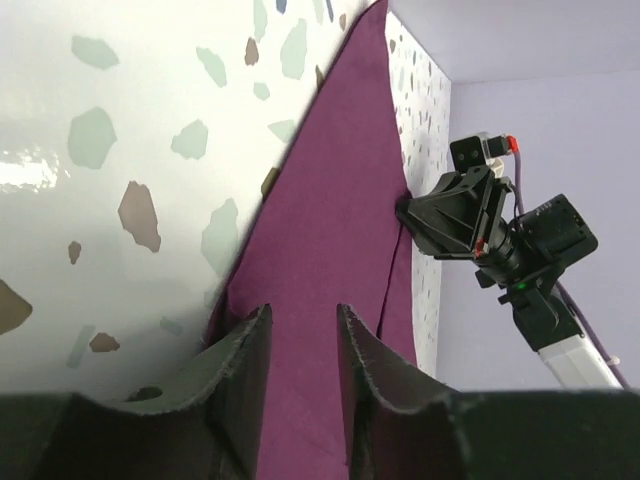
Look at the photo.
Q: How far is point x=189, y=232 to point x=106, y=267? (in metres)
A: ~0.030 m
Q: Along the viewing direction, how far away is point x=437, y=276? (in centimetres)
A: Around 71.5 cm.
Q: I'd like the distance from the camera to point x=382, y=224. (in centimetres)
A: The depth is 32.8 cm.
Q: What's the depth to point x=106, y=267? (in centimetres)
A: I'd estimate 9.8 cm.
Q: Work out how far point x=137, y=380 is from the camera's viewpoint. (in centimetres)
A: 11.0 cm or so.
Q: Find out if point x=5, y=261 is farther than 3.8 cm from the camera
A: Yes.
